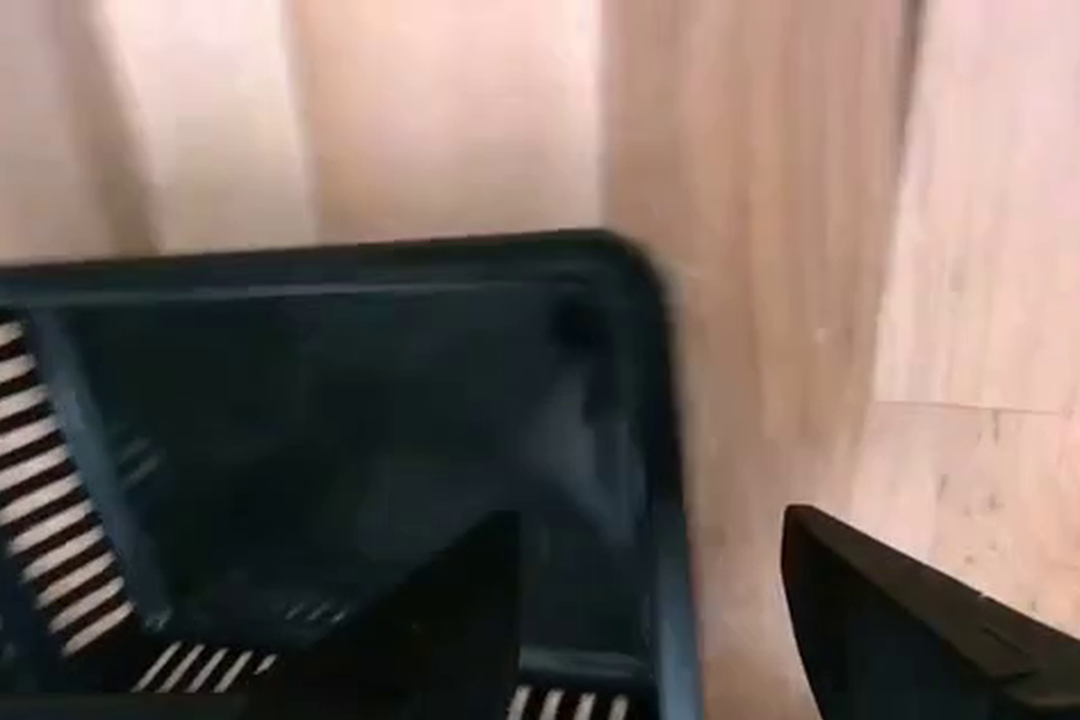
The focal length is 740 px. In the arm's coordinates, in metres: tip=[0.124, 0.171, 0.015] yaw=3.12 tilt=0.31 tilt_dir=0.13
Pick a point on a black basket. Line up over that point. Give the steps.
Black basket: at (178, 445)
Where the gripper would land: (694, 460)
Offset right in the image ≈ -0.117 m
Offset up in the image ≈ -0.013 m (measured in the arm's xy plane; from this camera angle, the point appears above the landing spot)
Image right, in the arm's axes = (cos(yaw), sin(yaw)) = (cos(3.12), sin(3.12)) = (-1.000, 0.022)
Image up, in the arm's axes = (-sin(yaw), cos(yaw)) = (-0.022, -1.000)
Move = offset right × image right + offset up × image up = -0.117 × (-1.000, 0.022) + (-0.013) × (-0.022, -1.000) = (0.117, 0.010) m
New position = tip + move = (0.124, 0.171) + (0.117, 0.010) = (0.241, 0.181) m
Length of the move = √(0.117² + 0.010²) = 0.117 m
Lined up before moving (within 0.02 m)? 0.117 ≥ 0.02, so no
